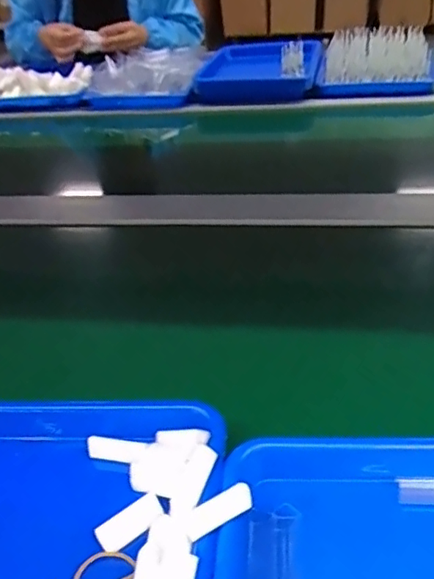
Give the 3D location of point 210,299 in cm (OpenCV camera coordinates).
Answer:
(-2.3, 3.3, 188.0)

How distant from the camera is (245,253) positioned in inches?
68.94

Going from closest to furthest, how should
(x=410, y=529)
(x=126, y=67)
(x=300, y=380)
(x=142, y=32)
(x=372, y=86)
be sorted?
1. (x=410, y=529)
2. (x=300, y=380)
3. (x=372, y=86)
4. (x=126, y=67)
5. (x=142, y=32)

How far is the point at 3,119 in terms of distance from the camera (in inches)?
47.55

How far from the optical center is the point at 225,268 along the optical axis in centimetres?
175.1

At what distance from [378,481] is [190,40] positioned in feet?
4.885

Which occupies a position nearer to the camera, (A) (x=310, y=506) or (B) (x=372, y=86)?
(A) (x=310, y=506)

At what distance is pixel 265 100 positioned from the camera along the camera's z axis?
121.4 centimetres

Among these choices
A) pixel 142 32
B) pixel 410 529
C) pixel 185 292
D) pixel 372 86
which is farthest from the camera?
pixel 185 292

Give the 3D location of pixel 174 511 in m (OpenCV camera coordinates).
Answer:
(-0.030, 0.155, 0.387)

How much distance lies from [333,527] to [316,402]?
0.238 m

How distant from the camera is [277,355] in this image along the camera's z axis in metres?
0.602

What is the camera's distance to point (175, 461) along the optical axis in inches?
16.04

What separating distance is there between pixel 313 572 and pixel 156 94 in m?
1.088

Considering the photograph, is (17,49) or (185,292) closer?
(17,49)

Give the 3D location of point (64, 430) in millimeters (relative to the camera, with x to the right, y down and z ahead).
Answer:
(-125, 115, 456)

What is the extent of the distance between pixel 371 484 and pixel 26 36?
5.084 feet

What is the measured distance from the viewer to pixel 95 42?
1436mm

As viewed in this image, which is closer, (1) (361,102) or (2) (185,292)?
(1) (361,102)

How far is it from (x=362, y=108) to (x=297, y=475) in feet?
3.342

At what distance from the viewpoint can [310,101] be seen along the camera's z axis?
1208mm

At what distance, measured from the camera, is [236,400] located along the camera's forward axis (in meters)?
0.611
